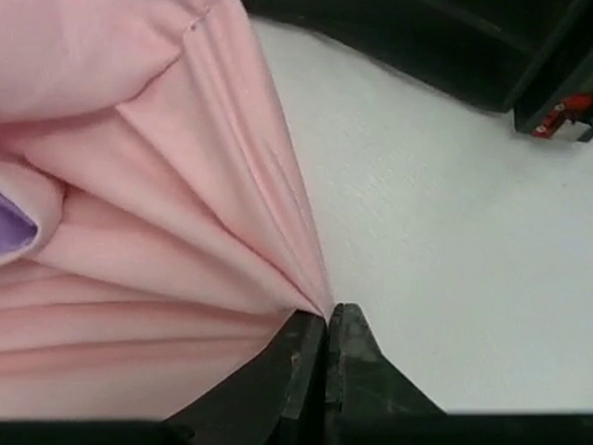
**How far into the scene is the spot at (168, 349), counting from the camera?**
Close to 17.6 cm.

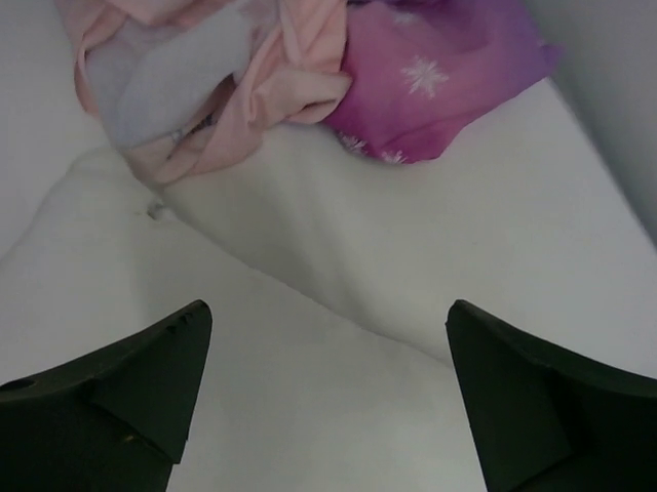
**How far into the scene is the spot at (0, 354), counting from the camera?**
Close to 37.4 cm.

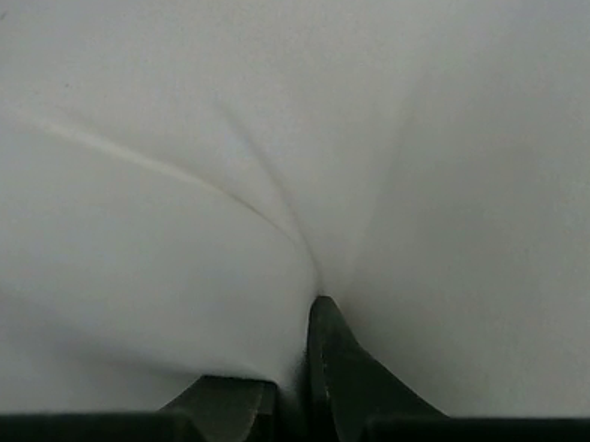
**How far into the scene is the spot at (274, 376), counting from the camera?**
Close to 10.4 cm.

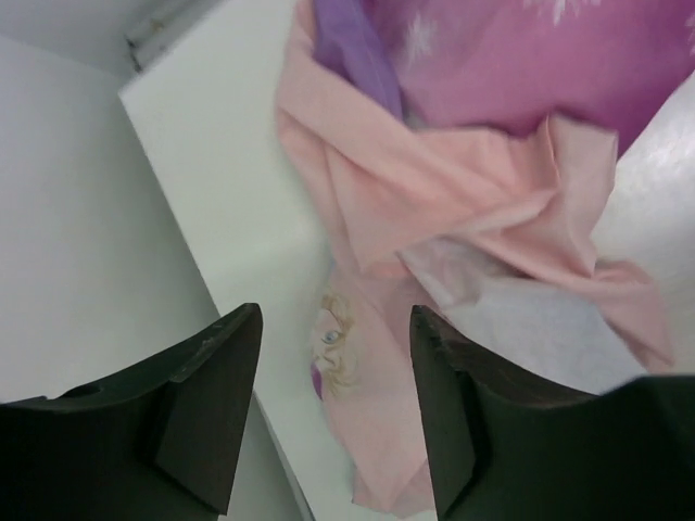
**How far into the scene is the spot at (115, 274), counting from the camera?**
Close to 43.0 cm.

